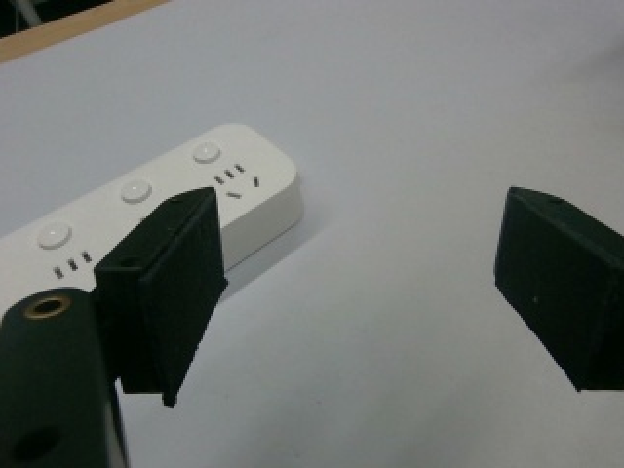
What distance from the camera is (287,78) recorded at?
0.34 metres

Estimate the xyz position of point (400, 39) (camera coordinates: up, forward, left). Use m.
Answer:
(0.170, 0.367, -0.078)

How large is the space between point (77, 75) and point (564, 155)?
38.0 cm

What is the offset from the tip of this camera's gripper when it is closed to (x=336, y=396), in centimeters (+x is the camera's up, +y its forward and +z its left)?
(-7.4, 7.2, -0.1)

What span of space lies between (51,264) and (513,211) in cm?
19.2

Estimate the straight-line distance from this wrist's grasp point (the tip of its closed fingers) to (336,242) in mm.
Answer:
125

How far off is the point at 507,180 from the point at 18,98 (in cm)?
37.1

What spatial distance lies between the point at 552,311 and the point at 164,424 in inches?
6.17

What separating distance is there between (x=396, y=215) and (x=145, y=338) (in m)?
0.18

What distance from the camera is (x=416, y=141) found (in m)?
0.28

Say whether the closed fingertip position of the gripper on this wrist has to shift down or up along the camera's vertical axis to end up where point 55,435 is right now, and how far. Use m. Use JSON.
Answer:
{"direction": "down", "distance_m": 0.029}

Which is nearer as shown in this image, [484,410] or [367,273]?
[484,410]

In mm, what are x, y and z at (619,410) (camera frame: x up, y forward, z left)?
(-72, 166, -126)

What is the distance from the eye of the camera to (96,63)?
14.64 inches

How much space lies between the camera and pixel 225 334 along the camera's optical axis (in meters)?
0.20

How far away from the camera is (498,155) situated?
0.27 meters

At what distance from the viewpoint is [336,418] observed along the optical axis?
6.82 inches

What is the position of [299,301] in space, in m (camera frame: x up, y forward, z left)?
(-0.033, 0.210, 0.006)

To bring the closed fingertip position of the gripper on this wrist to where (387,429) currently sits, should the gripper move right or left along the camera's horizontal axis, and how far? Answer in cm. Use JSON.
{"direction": "right", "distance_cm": 2.1}

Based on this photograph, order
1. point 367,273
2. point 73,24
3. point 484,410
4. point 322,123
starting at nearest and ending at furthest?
point 484,410
point 367,273
point 322,123
point 73,24

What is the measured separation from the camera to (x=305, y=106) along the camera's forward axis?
31.4cm

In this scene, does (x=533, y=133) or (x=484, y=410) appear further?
(x=533, y=133)

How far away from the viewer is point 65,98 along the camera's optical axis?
0.34 metres

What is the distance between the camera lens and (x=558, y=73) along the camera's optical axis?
0.32m

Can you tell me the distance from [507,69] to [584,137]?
91 mm

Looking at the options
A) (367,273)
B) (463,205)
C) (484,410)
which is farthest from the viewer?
(463,205)

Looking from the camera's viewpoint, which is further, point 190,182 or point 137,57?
point 137,57
